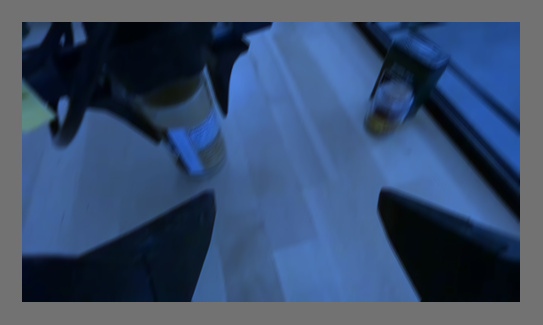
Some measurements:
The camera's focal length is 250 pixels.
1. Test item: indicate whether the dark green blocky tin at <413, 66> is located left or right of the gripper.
Right
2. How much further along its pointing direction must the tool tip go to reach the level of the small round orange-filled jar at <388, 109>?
Around 18.1 centimeters
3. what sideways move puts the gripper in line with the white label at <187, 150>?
Left by 8.8 centimeters
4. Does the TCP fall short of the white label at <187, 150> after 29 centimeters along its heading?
No
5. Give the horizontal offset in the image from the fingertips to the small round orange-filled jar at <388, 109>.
Right by 11.7 centimeters
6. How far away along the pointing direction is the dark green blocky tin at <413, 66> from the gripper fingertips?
Around 18.8 centimeters
